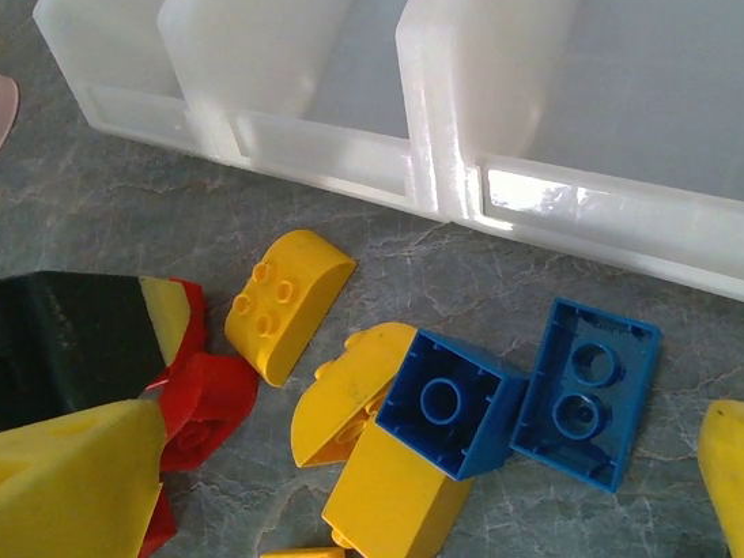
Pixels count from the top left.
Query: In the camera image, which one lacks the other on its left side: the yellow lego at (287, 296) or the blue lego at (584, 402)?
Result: the yellow lego
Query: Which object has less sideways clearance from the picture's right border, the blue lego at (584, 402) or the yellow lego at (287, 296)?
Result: the blue lego
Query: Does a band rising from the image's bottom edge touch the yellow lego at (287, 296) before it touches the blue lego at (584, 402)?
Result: no
